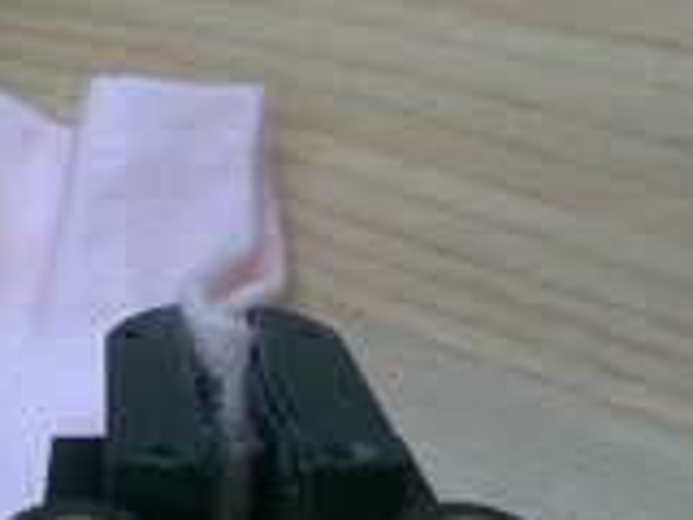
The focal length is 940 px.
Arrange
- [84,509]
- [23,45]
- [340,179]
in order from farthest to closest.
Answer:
[23,45], [340,179], [84,509]

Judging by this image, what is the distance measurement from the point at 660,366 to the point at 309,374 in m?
0.05

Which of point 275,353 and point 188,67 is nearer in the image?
point 275,353

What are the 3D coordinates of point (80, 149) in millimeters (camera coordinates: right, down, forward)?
(-34, -14, 119)

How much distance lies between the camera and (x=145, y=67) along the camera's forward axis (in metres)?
0.16

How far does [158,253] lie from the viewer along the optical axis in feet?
0.36

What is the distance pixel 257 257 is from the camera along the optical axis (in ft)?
0.37

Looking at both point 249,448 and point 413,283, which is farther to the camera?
point 413,283

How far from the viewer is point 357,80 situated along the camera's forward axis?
0.15 meters

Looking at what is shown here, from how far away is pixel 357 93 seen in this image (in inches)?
5.90

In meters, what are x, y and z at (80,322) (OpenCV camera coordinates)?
(-0.031, 0.007, 0.107)

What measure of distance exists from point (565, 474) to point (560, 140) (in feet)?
0.16

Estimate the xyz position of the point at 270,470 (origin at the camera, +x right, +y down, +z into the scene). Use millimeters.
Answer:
(-7, 18, 80)

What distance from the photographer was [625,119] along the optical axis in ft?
0.46

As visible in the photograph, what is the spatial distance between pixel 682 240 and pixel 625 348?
0.055 ft

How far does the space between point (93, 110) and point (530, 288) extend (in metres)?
0.06

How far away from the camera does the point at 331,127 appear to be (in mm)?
147

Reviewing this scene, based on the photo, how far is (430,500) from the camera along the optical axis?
80mm

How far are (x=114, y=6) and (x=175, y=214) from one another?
7.7cm

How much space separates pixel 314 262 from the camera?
0.13m

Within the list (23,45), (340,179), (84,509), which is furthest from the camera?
(23,45)

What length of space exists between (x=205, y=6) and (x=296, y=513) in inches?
4.57

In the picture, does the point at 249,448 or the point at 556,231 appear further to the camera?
the point at 556,231
